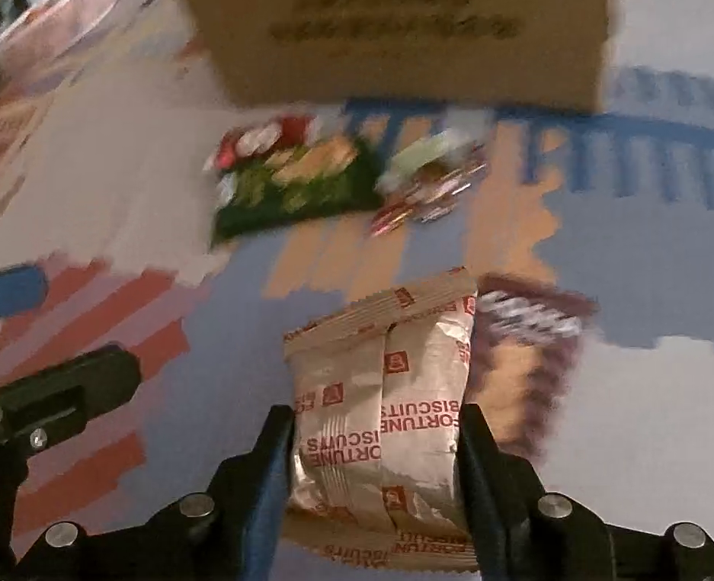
<question>Checking: how far is point <107, 268> from my camera right now in cm?</question>
<answer>24.9 cm</answer>
<question>So how far away from us is point <347, 286> in this picture in cm?</question>
<answer>20.1 cm</answer>
<question>Point <362, 104> — depth in cm?</question>
<answer>26.2 cm</answer>
<question>Could you check which is nearer to the camera, point <91, 366> or point <308, 119>?</question>
<answer>point <91, 366></answer>
<question>Guess how far point <523, 43> is from the lens. Give it in cm.</question>
<answer>18.9 cm</answer>
<question>Tell me the distance from the viewpoint to point <589, 255>. Give it in cm.</question>
<answer>17.9 cm</answer>
